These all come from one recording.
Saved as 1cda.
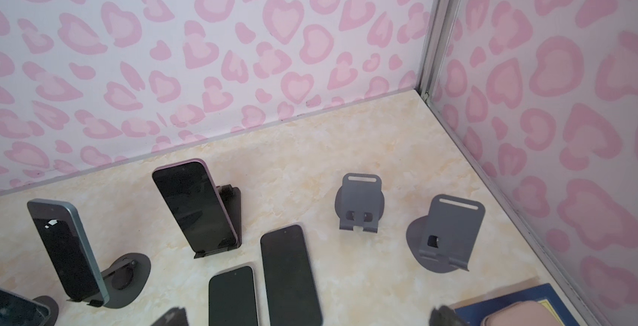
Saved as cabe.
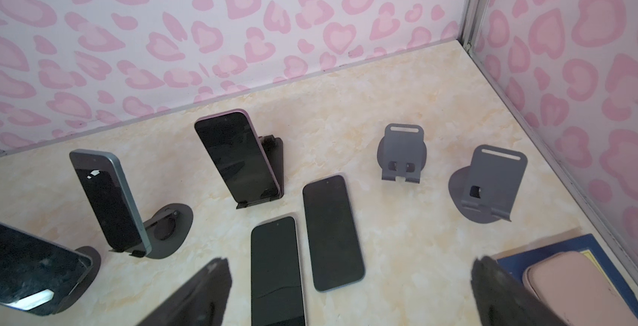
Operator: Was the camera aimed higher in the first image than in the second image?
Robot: yes
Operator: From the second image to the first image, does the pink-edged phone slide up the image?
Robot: no
